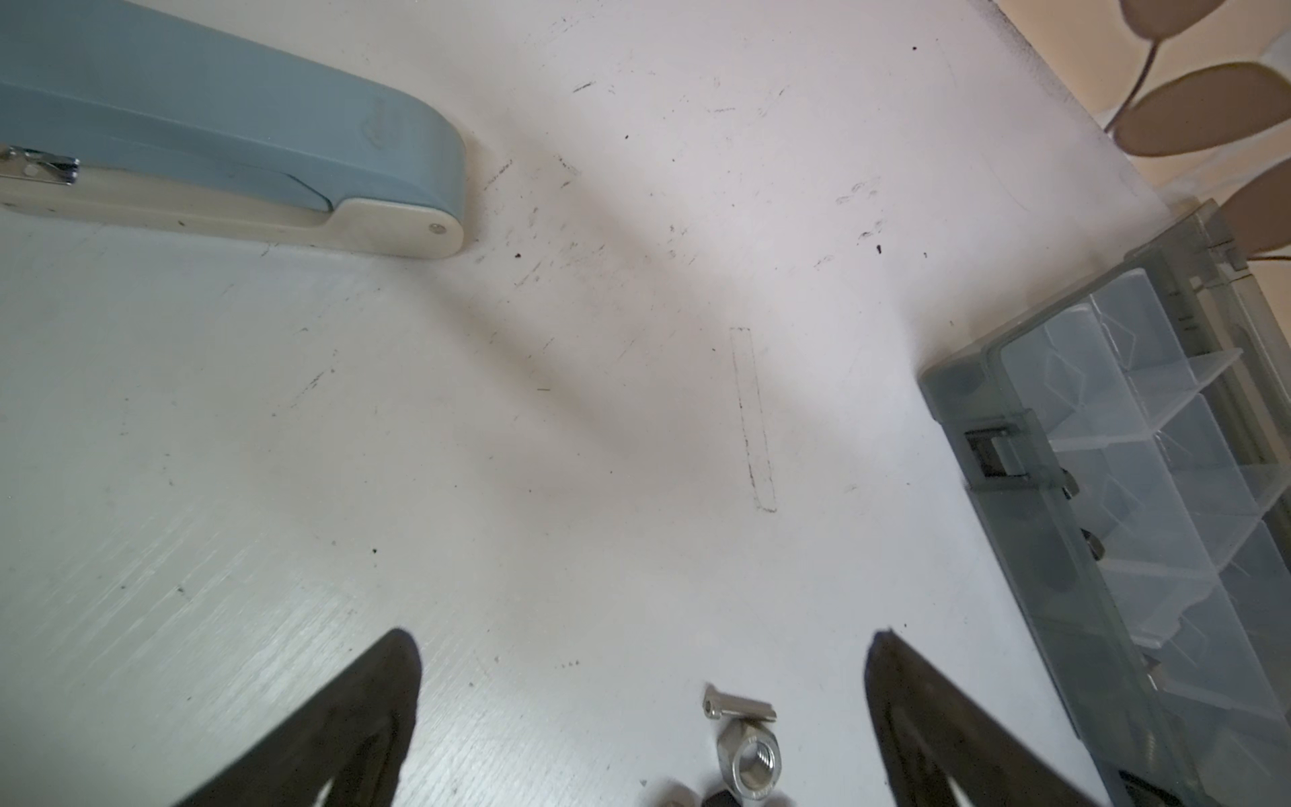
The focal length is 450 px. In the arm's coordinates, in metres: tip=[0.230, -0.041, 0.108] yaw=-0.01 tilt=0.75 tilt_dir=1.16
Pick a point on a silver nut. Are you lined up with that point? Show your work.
Silver nut: at (746, 744)
Spot straight below the gripper: (556, 586)
Gap right in the picture ~ 0.080 m
Gap up in the picture ~ -0.060 m
Picture right, in the arm's axes = (cos(yaw), sin(yaw)) = (cos(-0.01), sin(-0.01)) = (1.000, -0.010)
Picture up, in the arm's axes = (-sin(yaw), cos(yaw)) = (0.010, 1.000)
Move = gap right * picture right + gap up * picture up = 0.080 * (1.000, -0.010) + (-0.060) * (0.010, 1.000) = (0.079, -0.061) m
Target = tip + move = (0.230, -0.041) + (0.079, -0.061) = (0.309, -0.102) m
Length of the move = sqrt(0.079**2 + (-0.061)**2) = 0.100 m
Lined up (within 0.02 m)? 0.100 >= 0.02, so no
